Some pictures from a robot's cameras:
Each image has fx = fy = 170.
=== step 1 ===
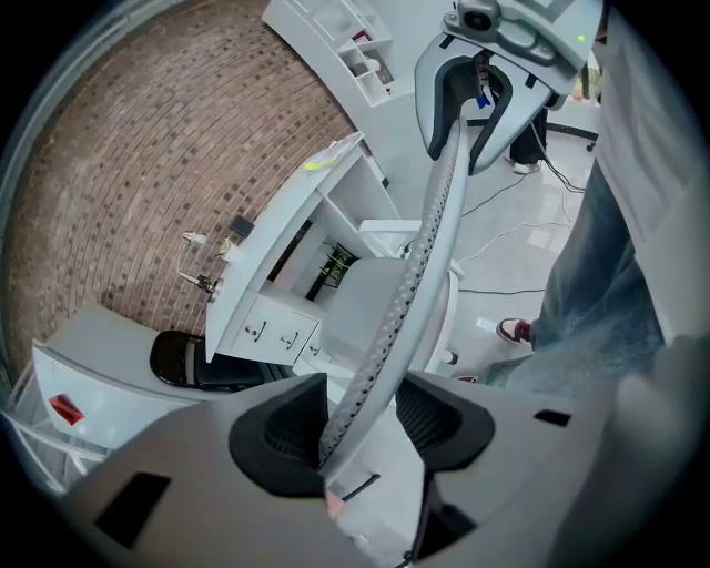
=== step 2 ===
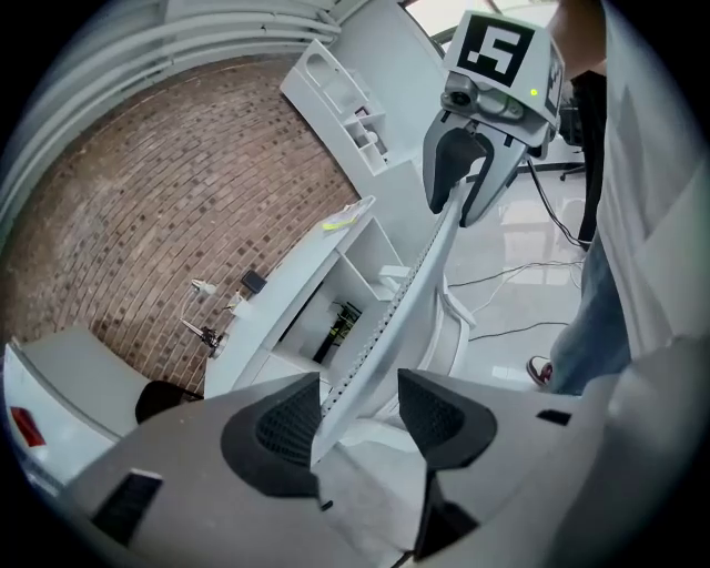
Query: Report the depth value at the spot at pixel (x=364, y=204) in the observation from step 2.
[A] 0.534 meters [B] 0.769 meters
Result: B
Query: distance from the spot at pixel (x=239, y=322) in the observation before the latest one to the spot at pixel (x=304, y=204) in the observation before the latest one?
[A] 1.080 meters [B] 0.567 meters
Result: B
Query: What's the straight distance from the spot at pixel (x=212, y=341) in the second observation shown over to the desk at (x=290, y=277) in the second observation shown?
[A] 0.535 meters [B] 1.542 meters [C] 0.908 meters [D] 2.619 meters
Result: A
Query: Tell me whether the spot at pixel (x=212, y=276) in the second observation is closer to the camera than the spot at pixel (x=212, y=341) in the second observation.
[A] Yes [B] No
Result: B
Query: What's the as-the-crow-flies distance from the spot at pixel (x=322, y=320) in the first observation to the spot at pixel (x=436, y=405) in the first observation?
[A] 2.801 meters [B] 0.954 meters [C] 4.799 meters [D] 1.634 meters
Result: B
